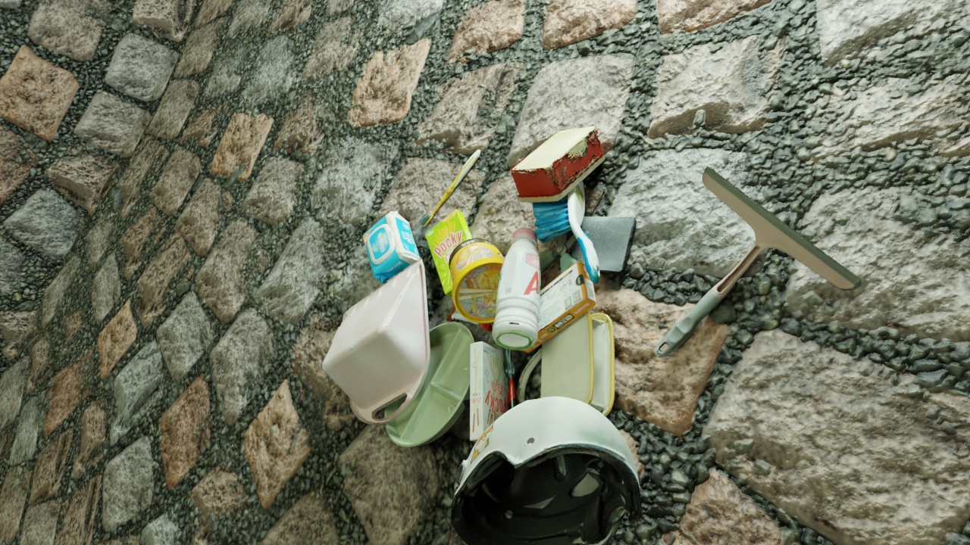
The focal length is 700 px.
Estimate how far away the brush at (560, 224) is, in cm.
108.0
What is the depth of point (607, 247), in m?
1.115
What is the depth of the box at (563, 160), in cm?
114.0
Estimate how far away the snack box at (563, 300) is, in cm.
105.7
